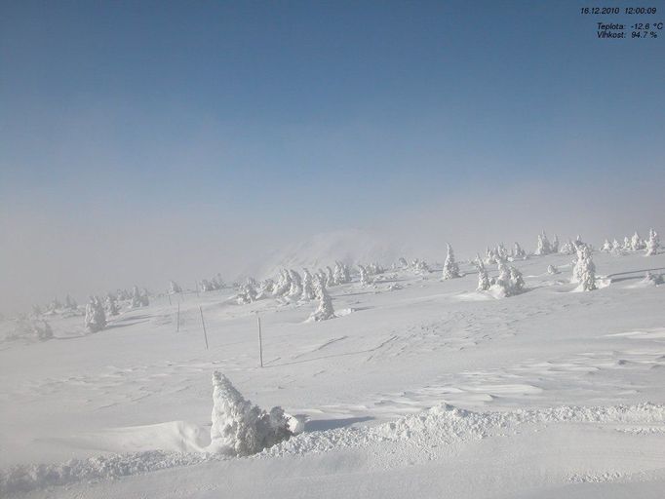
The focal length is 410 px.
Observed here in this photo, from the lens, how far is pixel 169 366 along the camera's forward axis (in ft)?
95.5

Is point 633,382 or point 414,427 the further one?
point 633,382

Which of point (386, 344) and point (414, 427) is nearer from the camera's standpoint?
point (414, 427)

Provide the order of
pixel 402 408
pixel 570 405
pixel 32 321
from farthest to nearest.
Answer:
1. pixel 32 321
2. pixel 402 408
3. pixel 570 405

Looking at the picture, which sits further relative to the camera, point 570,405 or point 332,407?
point 332,407

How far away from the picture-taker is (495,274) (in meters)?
66.1

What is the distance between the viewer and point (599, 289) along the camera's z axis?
3591 centimetres

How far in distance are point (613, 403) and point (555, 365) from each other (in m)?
5.88

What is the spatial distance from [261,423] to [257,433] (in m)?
0.22

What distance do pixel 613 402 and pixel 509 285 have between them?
34.0 metres

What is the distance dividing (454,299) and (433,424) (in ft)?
121

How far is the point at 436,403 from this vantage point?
1085 centimetres

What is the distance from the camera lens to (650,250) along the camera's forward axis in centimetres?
7138

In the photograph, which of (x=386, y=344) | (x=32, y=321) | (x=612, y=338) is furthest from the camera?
(x=32, y=321)

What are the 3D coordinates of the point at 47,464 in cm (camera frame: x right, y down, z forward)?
(-499, 376, 709)

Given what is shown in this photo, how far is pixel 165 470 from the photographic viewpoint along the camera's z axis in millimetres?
6762

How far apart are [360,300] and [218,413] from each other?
4885 centimetres

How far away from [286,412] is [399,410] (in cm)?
360

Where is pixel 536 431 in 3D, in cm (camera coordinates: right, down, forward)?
(353, 314, 700)

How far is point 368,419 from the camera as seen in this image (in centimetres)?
968

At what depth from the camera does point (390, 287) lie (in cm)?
6756

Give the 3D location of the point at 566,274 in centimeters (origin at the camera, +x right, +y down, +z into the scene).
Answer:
(3102, 330, 5381)

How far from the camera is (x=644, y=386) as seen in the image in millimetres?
10336
